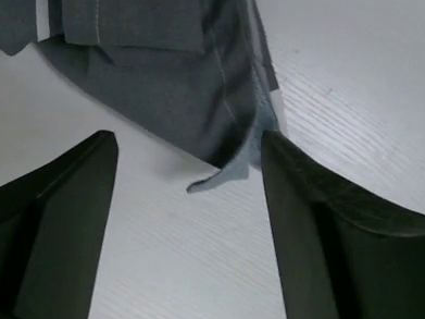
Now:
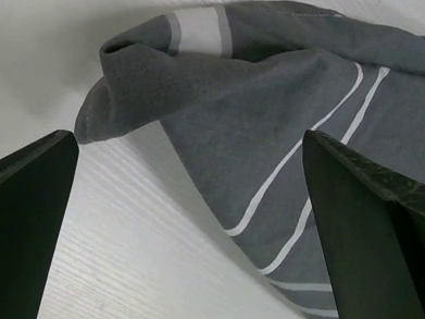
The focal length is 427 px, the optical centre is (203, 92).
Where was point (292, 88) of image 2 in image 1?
moved
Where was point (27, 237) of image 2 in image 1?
on the gripper
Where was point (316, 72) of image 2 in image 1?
moved
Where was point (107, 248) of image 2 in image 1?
out of view
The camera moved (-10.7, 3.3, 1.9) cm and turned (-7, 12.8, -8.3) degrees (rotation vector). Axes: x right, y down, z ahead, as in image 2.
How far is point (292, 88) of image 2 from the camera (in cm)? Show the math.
Match in image 1: it moved, so can't triangulate
Depth ≈ 23.2 cm
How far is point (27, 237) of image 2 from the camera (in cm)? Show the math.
Match in image 1: it moves with the camera, so can't triangulate
Depth ≈ 11.1 cm
